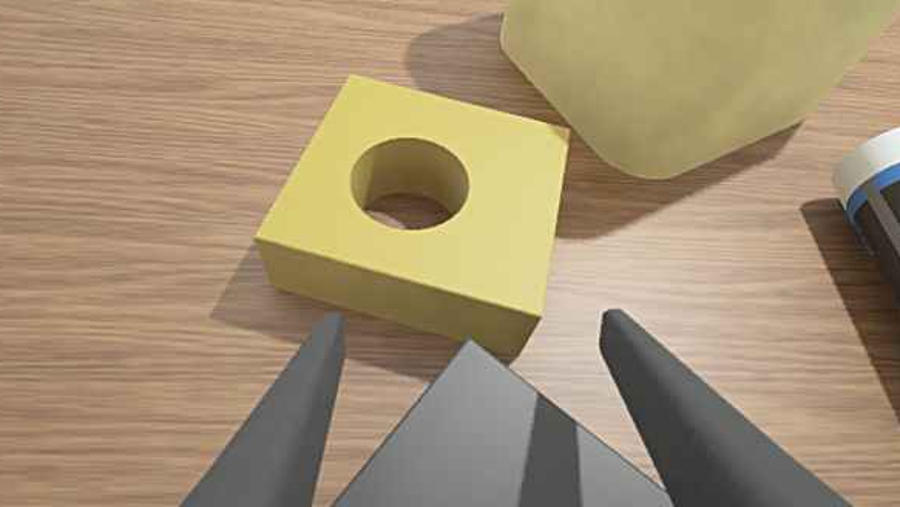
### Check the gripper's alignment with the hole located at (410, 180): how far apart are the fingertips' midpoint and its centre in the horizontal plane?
0.068 m

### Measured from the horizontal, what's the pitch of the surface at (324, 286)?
90 deg

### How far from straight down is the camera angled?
32 deg

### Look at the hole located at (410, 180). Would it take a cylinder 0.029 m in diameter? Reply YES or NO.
YES

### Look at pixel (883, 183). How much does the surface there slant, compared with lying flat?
73 deg

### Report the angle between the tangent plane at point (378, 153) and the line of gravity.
1 deg

